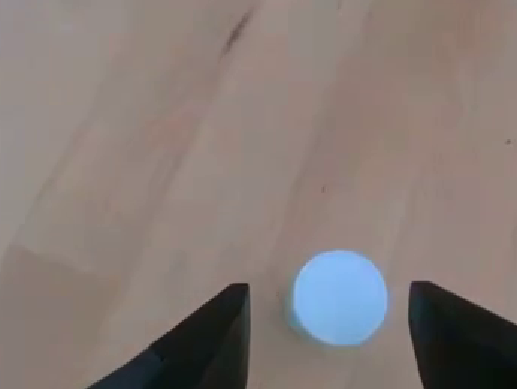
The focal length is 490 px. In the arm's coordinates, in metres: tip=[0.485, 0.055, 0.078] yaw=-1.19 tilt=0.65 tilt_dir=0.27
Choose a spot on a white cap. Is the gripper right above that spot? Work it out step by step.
White cap: at (339, 292)
Spot straight below the gripper: (319, 321)
Gap right in the picture ≈ 0.007 m
Gap up in the picture ≈ 0.008 m
Picture right, in the arm's axes = (cos(yaw), sin(yaw)) = (cos(-1.19), sin(-1.19)) = (0.372, -0.928)
Picture up, in the arm's axes = (-sin(yaw), cos(yaw)) = (0.928, 0.372)
Move = gap right × picture right + gap up × picture up = 0.007 × (0.372, -0.928) + 0.008 × (0.928, 0.372) = (0.010, -0.004) m
New position = tip + move = (0.485, 0.055) + (0.010, -0.004) = (0.495, 0.051) m
Length of the move = √(0.010² + (-0.004)²) = 0.011 m
Lined up (within 0.02 m)? 0.011 < 0.02, so yes
